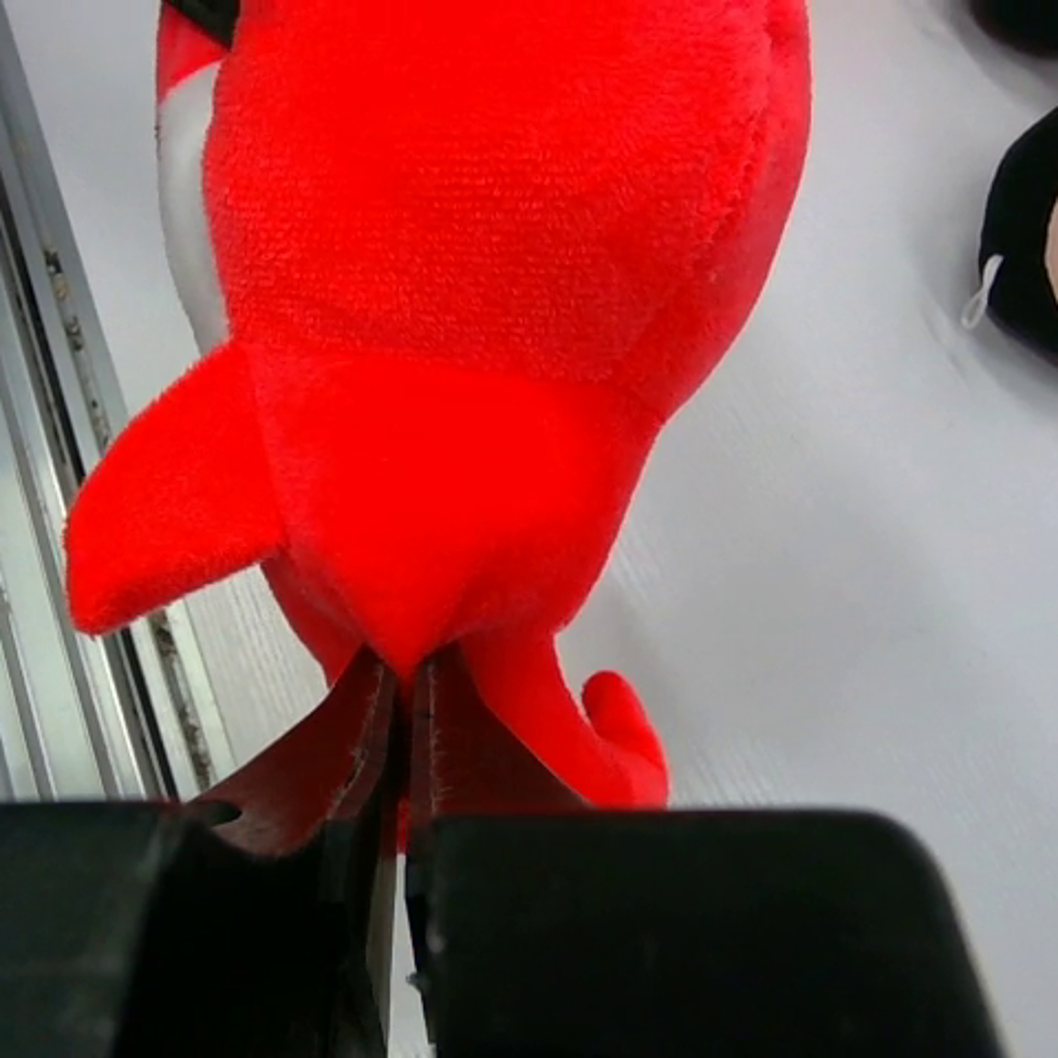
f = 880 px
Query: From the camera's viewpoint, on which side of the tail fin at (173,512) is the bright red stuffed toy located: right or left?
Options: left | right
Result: right
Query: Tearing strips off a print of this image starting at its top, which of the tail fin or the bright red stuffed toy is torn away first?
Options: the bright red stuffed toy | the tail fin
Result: the bright red stuffed toy
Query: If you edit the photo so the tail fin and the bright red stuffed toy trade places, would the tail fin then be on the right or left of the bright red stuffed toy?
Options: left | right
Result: right
